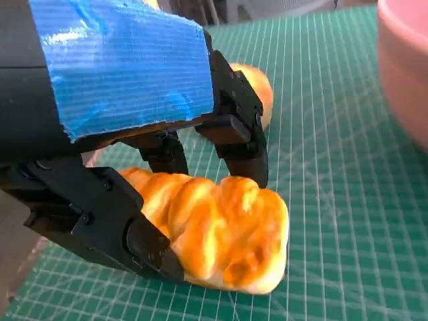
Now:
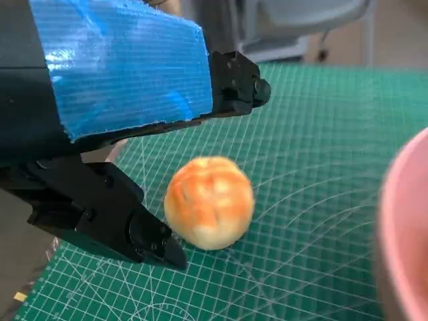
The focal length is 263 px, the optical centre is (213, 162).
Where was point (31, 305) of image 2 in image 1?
hidden
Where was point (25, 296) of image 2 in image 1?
hidden
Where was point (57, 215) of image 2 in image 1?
on the gripper
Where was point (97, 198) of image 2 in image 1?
on the gripper
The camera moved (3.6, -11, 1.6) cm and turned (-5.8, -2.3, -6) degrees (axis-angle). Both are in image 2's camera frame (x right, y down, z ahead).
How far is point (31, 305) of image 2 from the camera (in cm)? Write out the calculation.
Same point in image 1: hidden, so can't triangulate
Estimated depth ≈ 21.1 cm
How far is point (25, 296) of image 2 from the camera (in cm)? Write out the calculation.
Same point in image 1: hidden, so can't triangulate
Estimated depth ≈ 21.7 cm
